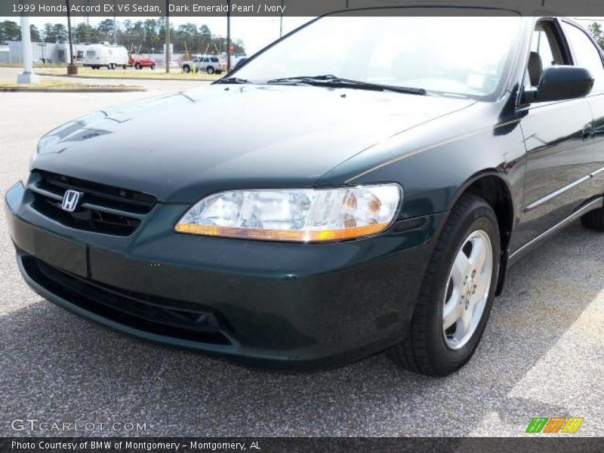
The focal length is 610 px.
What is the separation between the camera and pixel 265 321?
73.5 inches

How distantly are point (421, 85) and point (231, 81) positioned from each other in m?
1.10

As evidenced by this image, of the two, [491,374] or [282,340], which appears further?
[491,374]

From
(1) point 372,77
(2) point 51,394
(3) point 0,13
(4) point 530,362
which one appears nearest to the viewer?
(2) point 51,394

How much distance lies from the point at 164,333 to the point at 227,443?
1.37 ft

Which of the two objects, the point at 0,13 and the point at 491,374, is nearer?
the point at 491,374

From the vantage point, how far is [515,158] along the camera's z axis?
2605 mm

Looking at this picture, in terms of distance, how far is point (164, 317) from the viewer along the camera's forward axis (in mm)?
2049

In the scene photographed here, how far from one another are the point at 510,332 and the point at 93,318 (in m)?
1.90

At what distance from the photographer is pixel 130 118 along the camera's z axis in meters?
2.63

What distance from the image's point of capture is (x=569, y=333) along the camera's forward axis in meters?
2.93

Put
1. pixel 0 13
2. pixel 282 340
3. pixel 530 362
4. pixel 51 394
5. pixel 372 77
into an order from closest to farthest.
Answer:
1. pixel 282 340
2. pixel 51 394
3. pixel 530 362
4. pixel 372 77
5. pixel 0 13

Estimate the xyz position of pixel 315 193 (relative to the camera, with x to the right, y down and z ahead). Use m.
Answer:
(0.04, -0.10, 1.91)

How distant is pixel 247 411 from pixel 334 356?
0.46m

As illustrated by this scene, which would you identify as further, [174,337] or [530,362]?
[530,362]

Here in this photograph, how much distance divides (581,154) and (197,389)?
247 centimetres

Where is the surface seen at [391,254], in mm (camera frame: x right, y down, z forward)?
(285, 88, 1949)

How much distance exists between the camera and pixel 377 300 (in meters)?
1.96

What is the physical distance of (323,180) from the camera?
6.25 feet

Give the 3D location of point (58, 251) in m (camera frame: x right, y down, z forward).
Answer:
(-0.87, 0.09, 2.19)

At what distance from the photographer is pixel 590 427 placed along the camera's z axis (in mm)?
2166

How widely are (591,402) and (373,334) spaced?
3.22ft

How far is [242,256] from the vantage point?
6.03 ft
